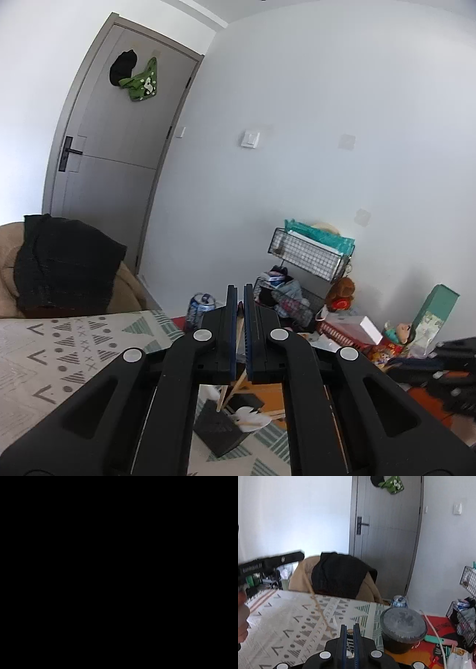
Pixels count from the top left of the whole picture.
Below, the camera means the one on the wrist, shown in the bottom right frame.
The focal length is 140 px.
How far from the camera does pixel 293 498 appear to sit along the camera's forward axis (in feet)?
5.264

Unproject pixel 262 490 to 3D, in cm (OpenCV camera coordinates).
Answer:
(-142.9, -137.9, 153.9)

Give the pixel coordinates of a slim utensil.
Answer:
(350, 632)

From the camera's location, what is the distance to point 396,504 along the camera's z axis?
1.530 meters

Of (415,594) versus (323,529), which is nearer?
(415,594)

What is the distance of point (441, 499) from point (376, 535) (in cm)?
93.9

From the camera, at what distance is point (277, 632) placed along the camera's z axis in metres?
0.425

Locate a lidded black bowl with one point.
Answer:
[404,629]

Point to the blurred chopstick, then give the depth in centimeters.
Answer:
[320, 610], 57.9 centimeters

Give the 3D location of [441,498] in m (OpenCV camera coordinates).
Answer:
(0.775, -0.710, 0.968)

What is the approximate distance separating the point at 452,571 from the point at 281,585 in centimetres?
211.3

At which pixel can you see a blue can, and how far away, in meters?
(400,601), 0.510 meters

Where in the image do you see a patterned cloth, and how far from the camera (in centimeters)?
[294,622], 48.4 centimeters

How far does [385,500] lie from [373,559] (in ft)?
2.609

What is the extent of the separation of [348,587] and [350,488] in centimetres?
139.2

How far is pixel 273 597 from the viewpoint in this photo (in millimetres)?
634

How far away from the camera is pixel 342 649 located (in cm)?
8.1

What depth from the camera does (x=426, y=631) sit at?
37.3 cm

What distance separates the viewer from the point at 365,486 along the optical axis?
148.2cm

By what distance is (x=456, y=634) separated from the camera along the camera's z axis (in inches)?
18.71

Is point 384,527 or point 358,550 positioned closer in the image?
point 384,527

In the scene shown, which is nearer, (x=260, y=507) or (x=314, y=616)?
(x=314, y=616)
